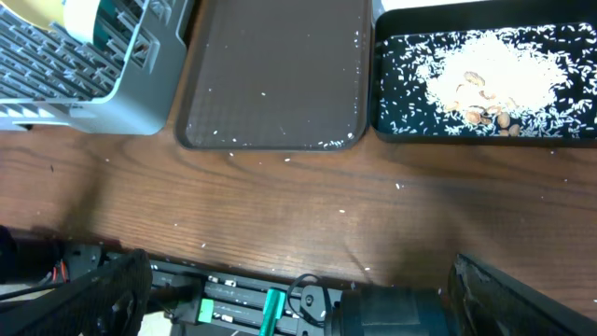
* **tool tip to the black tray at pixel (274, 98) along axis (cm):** 38.5
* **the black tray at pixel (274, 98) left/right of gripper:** left
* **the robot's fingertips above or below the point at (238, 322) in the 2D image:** above
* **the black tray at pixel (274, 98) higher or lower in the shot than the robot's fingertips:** higher
